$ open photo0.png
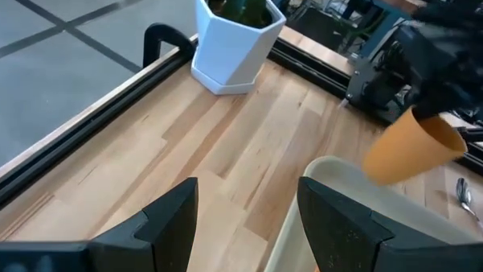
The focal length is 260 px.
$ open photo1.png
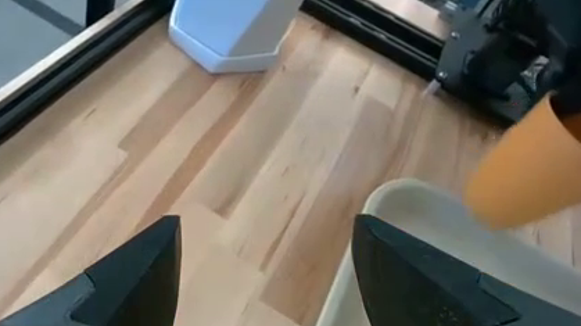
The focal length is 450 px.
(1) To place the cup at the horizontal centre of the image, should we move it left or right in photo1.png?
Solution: left
